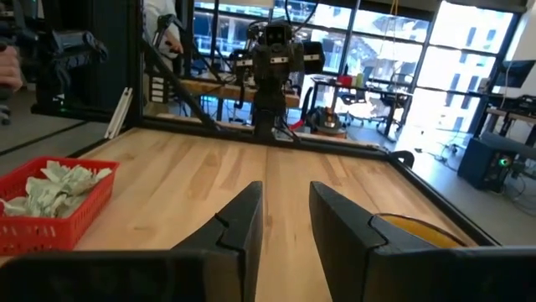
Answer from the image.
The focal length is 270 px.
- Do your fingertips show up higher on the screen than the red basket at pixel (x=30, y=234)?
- Yes.
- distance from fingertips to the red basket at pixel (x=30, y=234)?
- The red basket is 0.309 meters away.
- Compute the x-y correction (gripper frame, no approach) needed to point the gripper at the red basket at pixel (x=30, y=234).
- It's 0.251 meters left and 0.122 meters down.
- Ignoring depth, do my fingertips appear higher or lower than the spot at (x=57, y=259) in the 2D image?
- The fingertips are higher in the 2D image.
